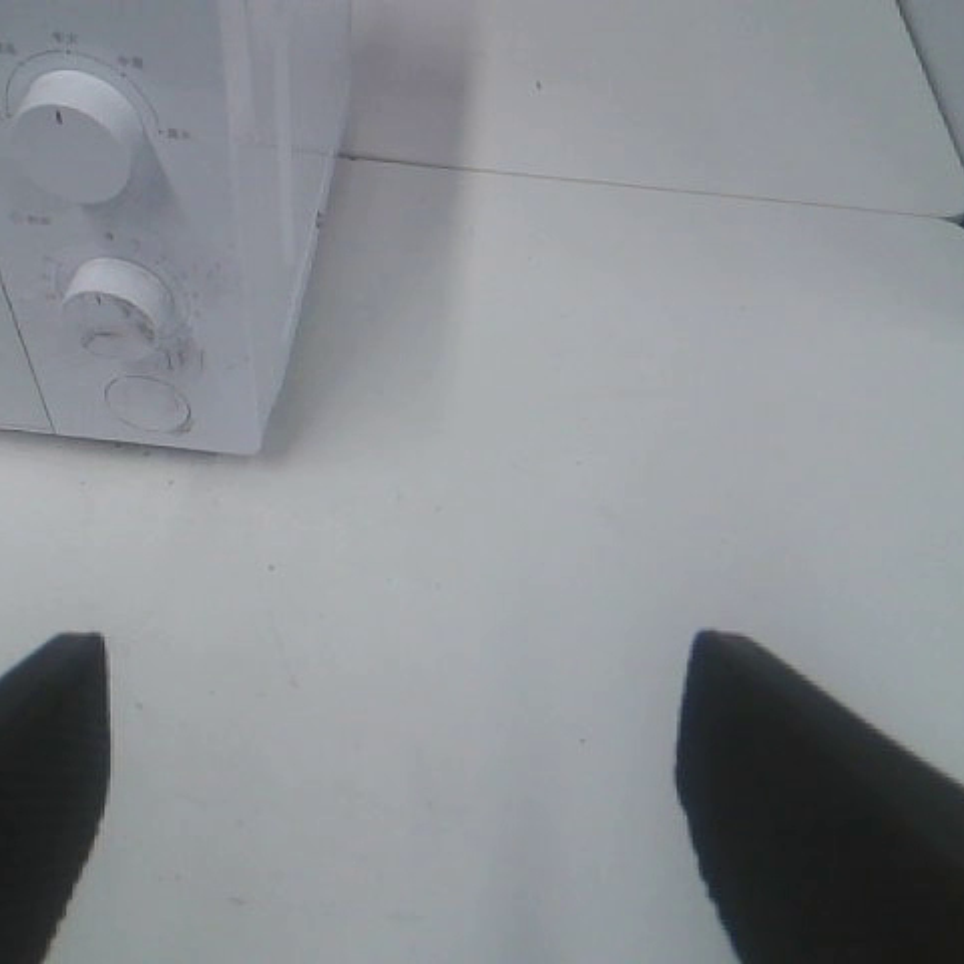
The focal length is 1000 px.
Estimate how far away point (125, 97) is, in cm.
30.9
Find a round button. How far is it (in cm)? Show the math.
Location: (75, 129)
Opposite edges: (54, 191), (100, 80)
Size in the image = √((100 − 54)² + (191 − 80)²) = 120 px
True size ≈ 3.8 cm
Distance = focal length × true size ÷ size in the image = 1000 × 3.8 ÷ 120 = 31.7 cm
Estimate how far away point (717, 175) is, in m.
0.623
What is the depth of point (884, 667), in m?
0.421
